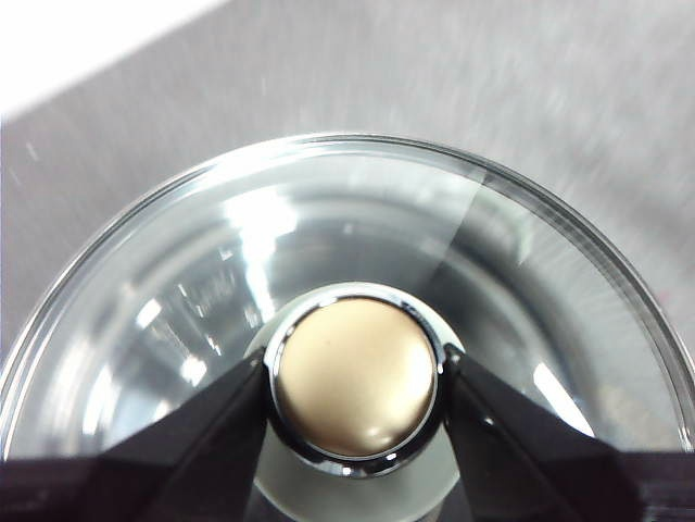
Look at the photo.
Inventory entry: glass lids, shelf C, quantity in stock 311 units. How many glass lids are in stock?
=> There are 311 units in stock.
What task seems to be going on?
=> The gripper seems to be lifting or placing a clear lid by its knob.
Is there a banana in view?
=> No, there is no banana in view.
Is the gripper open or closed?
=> Closed around a knob
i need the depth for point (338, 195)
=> 236 millimeters
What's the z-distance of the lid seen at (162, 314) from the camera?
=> 221 millimeters
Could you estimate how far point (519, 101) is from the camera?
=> 499 millimeters
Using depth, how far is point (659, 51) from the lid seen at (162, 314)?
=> 575 millimeters
